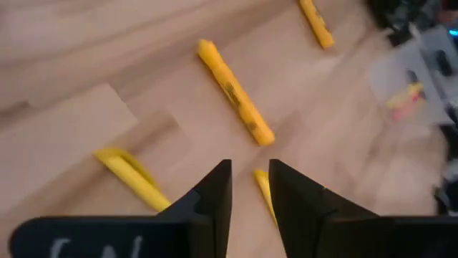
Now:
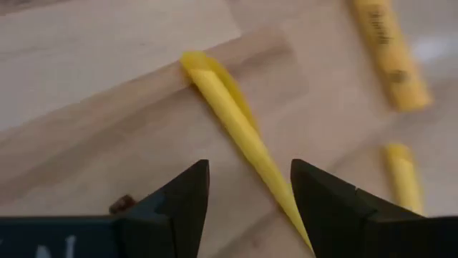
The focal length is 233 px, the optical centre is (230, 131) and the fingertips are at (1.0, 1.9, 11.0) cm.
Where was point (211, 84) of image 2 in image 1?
[119, 166]
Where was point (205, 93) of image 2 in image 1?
[116, 172]
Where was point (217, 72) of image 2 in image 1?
[122, 156]
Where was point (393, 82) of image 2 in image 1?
[251, 129]
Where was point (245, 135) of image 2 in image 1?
[149, 195]
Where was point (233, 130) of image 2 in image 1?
[141, 194]
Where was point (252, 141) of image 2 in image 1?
[156, 199]
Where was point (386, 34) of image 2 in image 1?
[238, 100]
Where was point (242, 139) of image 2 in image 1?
[148, 198]
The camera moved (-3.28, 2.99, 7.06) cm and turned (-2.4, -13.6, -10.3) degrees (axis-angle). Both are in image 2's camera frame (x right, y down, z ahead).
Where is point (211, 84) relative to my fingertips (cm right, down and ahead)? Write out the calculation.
Same point in image 1: (119, 166)
Lens distortion: small
Without the rotation = (119, 166) rotated by (2.4, 13.6, 10.3) degrees = (178, 140)
Parallax in y = 140 − 84 = 56 px
Pixels from centre = 140 − 131 = 9 px
Depth = (focal length × move down − pixels from centre × move ahead) ÷ parallax = (233 × 2.99 − 9 × 7.06) ÷ 56 = (696.67 − 63.54) ÷ 56 = 633.13 ÷ 56 = 11.3 cm
Right of the camera = (x − centre x) × depth ÷ focal length = (211 − 230) × 11.3 ÷ 233 = -0.9 cm
Down from the camera = (y − centre y) × depth ÷ focal length = (84 − 131) × 11.3 ÷ 233 = -2.3 cm
Offset = (right, down, depth) − fingertips = (-0.9, -2.3, 11.3) − (1.0, 1.9, 11.0) = (-1.9, -4.2, 0.3) cm
If I closed now, would that point be between the fingertips? no
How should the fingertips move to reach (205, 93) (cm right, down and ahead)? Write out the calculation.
Same point in image 1: (116, 172)
Lens distortion: small
Without the rotation = (116, 172) rotated by (2.4, 13.6, 10.3) degrees = (175, 145)
Parallax in y = 145 − 93 = 52 px
Pixels from centre = 145 − 131 = 14 px
Depth = (focal length × move down − pixels from centre × move ahead) ÷ parallax = (233 × 2.99 − 14 × 7.06) ÷ 52 = (696.67 − 98.84) ÷ 52 = 597.83 ÷ 52 = 11.5 cm
Right of the camera = (x − centre x) × depth ÷ focal length = (205 − 230) × 11.5 ÷ 233 = -1.2 cm
Down from the camera = (y − centre y) × depth ÷ focal length = (93 − 131) × 11.5 ÷ 233 = -1.9 cm
Offset = (right, down, depth) − fingertips = (-1.2, -1.9, 11.5) − (1.0, 1.9, 11.0) = (-2.2, -3.8, 0.5) cm
If I closed now, would that point be between the fingertips? no
